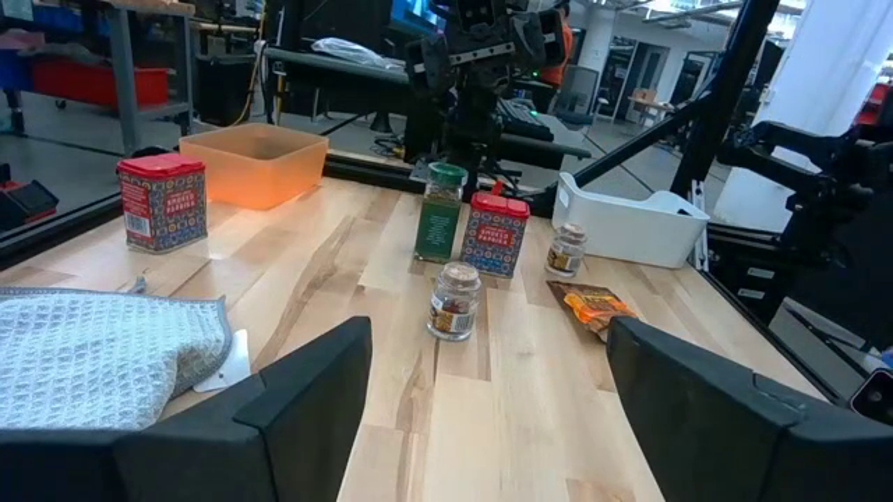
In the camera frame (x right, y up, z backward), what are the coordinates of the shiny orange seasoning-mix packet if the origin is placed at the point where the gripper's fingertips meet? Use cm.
14.0, -3.3, -36.6
